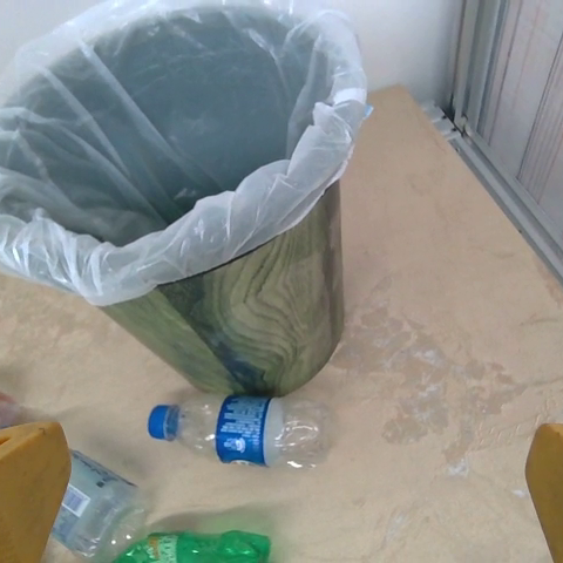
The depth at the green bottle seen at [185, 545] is 0.350m.
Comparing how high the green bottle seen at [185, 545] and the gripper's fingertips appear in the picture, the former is lower.
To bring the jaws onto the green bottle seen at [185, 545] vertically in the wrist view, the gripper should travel 0.267m down.
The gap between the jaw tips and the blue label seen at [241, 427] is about 0.293m.
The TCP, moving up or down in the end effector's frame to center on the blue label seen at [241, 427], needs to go 0.201m down.
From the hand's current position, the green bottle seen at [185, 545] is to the left.
